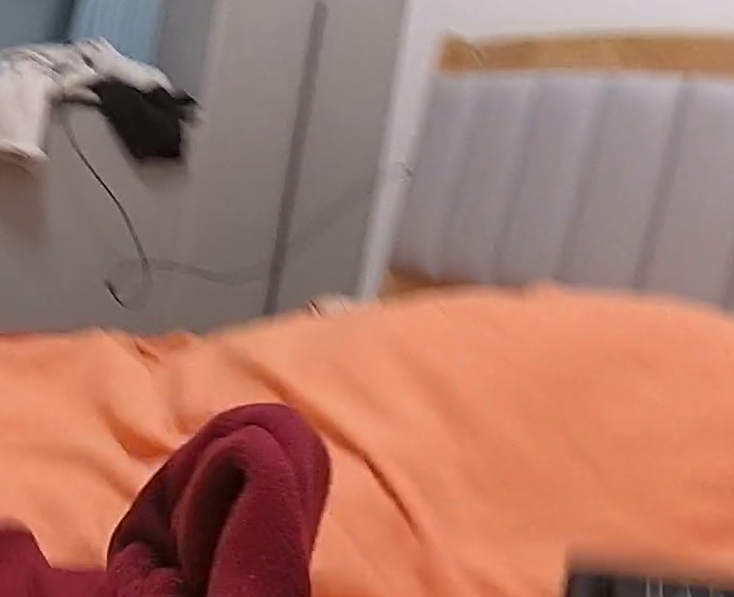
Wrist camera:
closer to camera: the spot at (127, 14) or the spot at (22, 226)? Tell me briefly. The spot at (22, 226) is closer.
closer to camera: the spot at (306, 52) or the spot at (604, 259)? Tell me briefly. The spot at (604, 259) is closer.
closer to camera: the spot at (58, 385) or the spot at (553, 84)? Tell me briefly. The spot at (58, 385) is closer.
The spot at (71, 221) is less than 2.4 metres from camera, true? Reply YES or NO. YES
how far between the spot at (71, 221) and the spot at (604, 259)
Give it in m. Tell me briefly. Roughly 1.22 metres.
